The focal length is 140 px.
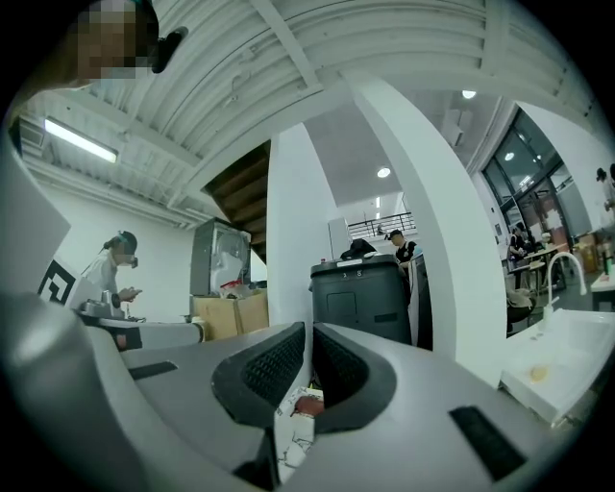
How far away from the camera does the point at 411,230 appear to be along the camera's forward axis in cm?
488.3

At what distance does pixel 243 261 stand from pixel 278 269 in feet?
3.296

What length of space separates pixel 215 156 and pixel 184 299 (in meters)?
2.679

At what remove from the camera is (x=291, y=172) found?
127.1 cm

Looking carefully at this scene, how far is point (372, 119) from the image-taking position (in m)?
0.700

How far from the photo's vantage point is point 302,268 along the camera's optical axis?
1.122 m

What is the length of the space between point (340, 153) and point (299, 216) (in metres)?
4.293

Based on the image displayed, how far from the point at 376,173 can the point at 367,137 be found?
1533mm

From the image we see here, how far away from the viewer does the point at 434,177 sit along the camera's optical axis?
15.12 inches

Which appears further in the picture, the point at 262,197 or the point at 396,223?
the point at 396,223

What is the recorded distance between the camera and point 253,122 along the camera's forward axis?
1050 millimetres

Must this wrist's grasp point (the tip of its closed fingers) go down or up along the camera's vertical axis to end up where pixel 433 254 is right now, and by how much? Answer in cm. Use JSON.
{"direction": "up", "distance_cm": 3.4}

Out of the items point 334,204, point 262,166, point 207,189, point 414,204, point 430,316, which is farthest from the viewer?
point 334,204

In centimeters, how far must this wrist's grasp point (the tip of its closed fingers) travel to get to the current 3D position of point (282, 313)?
77.1

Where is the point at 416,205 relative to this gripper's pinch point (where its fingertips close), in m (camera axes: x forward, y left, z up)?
(0.406, -0.463, 0.237)

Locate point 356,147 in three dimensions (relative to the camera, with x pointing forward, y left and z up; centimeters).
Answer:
(398.7, -158.4, 327.3)

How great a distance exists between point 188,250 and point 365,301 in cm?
340.8

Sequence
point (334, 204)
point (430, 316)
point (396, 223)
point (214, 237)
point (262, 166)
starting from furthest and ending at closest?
1. point (396, 223)
2. point (334, 204)
3. point (262, 166)
4. point (214, 237)
5. point (430, 316)

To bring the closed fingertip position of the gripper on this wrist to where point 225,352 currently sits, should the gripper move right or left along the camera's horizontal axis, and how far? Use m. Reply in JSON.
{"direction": "left", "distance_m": 0.035}

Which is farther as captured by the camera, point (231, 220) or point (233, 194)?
point (231, 220)

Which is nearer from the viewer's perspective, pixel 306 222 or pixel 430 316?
pixel 430 316

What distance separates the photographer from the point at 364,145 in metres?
3.893

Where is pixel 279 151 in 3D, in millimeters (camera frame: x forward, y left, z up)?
(1117, 251, 855)

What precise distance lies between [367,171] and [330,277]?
544.1cm

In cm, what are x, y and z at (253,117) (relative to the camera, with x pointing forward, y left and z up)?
(104.8, 51.9, 124.7)

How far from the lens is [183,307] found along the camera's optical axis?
2.216 metres

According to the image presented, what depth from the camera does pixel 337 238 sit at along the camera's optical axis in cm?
211.7
